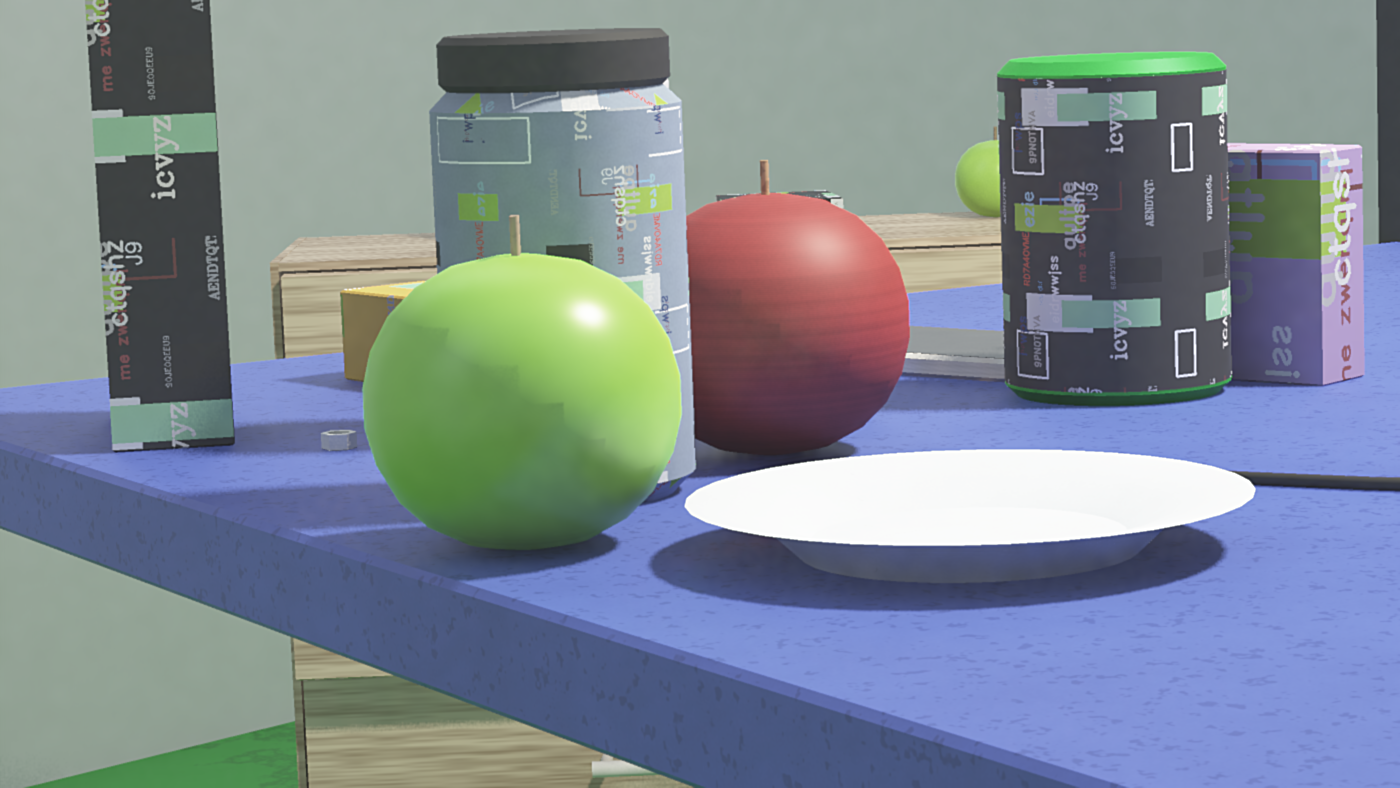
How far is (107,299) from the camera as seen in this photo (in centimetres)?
104.0

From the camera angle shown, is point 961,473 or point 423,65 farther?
point 423,65

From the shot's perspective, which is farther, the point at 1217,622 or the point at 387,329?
the point at 387,329

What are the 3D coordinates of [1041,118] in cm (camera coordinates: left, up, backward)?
(-10.9, 8.8, -106.0)

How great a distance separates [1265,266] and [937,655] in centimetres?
42.8

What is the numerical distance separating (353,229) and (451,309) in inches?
126.65

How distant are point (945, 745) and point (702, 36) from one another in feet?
12.564

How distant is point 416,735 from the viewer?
2.293 metres

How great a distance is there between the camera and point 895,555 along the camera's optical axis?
0.780m

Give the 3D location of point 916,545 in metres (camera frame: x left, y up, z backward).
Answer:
(-0.049, -0.035, -0.759)

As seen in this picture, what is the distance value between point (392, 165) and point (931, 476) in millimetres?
3220

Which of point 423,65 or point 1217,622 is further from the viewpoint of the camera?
point 423,65

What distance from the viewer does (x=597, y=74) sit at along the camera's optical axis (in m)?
0.891

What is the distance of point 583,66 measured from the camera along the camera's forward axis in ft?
2.918

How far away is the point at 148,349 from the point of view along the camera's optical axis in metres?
1.045

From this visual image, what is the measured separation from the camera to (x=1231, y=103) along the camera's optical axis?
5.308m

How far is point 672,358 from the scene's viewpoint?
0.846m
